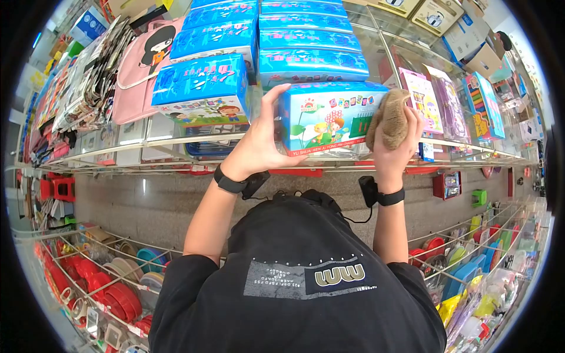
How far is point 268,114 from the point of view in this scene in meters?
0.25

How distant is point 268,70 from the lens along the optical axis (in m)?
0.28

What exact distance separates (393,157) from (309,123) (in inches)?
6.29

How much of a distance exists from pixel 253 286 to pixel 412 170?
185.8cm

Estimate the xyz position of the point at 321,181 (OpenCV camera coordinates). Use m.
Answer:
(0.340, 0.088, 1.547)

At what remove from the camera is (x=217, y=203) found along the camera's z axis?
0.999ft

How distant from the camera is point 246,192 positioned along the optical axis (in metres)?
0.36

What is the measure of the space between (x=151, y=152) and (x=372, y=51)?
4.157 ft

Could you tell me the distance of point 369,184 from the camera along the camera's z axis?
1.122ft

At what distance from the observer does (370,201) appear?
1.201ft

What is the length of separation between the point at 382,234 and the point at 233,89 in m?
0.39

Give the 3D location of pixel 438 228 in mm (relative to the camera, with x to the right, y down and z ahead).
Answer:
(1919, 701, 1520)

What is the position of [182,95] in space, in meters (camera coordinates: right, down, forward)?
(-0.159, -0.119, 0.239)

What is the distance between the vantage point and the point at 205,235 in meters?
0.31

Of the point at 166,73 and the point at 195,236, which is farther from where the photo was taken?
the point at 195,236

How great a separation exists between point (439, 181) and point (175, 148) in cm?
241.3

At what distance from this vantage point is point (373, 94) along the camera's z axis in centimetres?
26.4

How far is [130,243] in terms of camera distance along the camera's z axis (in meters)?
1.29

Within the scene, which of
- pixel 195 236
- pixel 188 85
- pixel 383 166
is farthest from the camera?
pixel 195 236

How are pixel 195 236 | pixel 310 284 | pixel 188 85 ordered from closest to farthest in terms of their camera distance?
pixel 310 284, pixel 188 85, pixel 195 236

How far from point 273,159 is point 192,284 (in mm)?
259

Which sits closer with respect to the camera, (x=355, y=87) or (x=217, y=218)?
(x=355, y=87)

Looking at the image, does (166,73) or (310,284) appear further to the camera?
(166,73)
